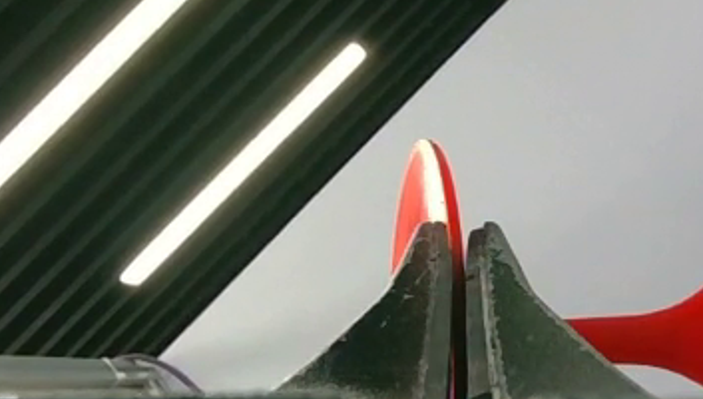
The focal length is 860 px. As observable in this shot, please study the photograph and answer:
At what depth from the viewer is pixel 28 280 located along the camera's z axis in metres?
2.80

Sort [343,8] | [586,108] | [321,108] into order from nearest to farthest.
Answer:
1. [586,108]
2. [343,8]
3. [321,108]

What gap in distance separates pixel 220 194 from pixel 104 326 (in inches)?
26.61

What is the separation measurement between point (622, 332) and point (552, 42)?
87.1 cm

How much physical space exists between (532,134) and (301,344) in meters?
0.36

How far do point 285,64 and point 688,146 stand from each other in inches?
80.77

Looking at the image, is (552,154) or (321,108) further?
(321,108)

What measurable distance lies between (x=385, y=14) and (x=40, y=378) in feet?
7.41

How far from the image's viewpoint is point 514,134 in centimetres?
97.8

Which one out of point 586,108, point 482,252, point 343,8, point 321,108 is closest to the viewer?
point 482,252

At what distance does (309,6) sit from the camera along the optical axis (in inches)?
105.85

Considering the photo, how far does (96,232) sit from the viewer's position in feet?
9.34

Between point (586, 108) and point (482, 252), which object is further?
point (586, 108)

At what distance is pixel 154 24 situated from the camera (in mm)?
2295

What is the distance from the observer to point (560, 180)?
95.0cm

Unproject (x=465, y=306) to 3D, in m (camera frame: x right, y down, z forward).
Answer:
(0.015, 0.013, 0.109)

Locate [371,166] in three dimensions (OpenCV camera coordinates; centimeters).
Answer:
(2.8, -4.0, 103.3)

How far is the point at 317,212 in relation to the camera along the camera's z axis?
104.9cm

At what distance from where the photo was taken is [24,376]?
886 mm

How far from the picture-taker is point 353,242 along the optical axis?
40.30 inches

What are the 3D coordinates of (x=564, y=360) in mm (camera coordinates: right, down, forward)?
(22, 16, 86)

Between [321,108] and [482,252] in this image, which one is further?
[321,108]

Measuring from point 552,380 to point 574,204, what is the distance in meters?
0.89
